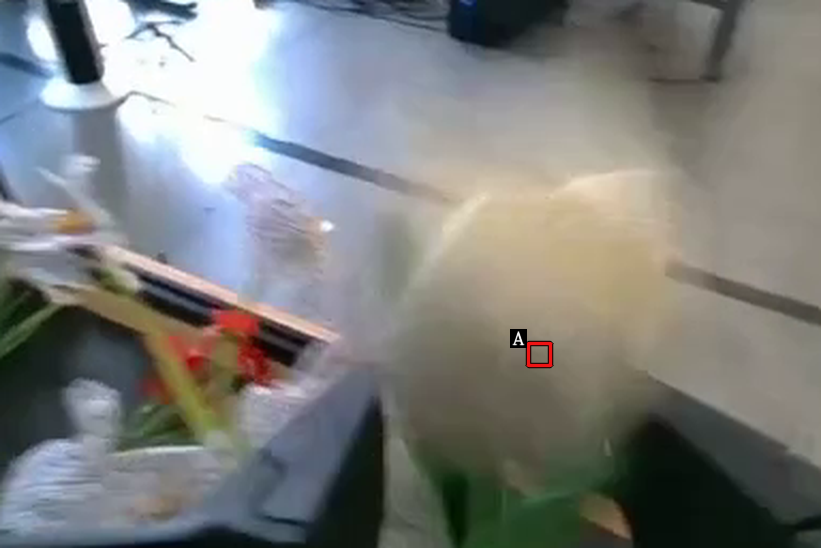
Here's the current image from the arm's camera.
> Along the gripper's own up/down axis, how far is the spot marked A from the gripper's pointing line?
Should be 1.7 cm up.
